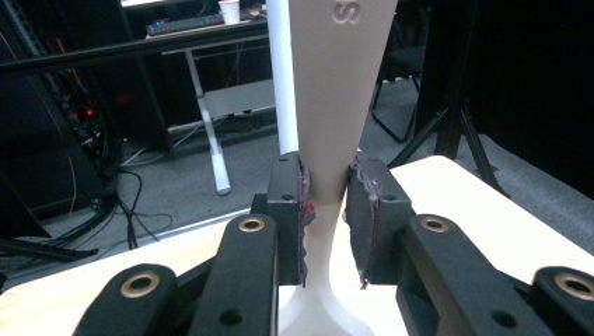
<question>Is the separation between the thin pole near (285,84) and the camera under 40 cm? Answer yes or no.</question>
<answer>yes</answer>
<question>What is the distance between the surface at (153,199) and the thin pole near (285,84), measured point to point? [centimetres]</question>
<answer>Somewhere around 145 cm.</answer>
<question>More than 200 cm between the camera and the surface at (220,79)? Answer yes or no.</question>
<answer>no</answer>
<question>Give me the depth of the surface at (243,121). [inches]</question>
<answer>Close to 82 in.</answer>
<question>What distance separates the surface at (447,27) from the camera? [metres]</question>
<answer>Around 1.28 m.</answer>
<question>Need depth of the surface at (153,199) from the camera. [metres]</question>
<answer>That's 1.45 m.</answer>
